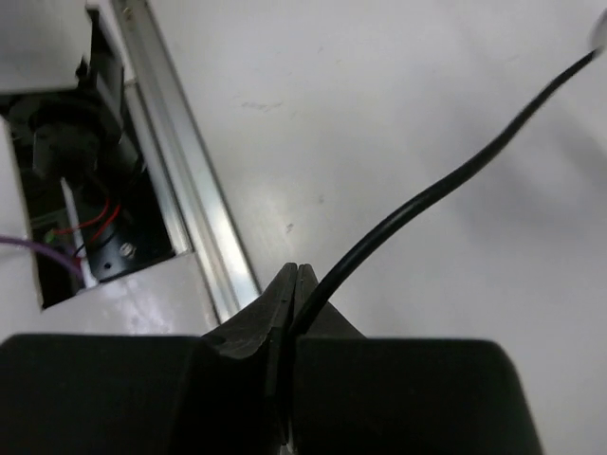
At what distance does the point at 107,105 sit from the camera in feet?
0.762

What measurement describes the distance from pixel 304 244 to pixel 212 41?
263 mm

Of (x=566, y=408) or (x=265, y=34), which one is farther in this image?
(x=265, y=34)

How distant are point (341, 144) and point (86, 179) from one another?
232 millimetres

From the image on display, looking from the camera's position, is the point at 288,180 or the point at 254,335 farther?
the point at 288,180

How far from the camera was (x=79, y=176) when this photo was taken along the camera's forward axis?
27.7 centimetres

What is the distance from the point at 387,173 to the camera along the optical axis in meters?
0.371

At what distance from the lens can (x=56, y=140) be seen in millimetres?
234

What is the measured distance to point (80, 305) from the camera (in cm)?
30.1

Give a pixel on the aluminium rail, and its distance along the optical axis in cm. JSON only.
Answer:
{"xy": [180, 162], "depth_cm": 36.7}

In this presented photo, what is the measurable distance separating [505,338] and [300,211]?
211 millimetres

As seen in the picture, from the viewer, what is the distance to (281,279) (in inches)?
4.82

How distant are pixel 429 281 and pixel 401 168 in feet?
0.381

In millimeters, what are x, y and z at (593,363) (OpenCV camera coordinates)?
(240, 118, 314)

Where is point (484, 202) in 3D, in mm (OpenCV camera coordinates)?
(170, -22, 366)

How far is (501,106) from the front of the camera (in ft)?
1.353

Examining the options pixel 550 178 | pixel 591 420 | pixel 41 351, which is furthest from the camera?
pixel 550 178

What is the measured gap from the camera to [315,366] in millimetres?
32
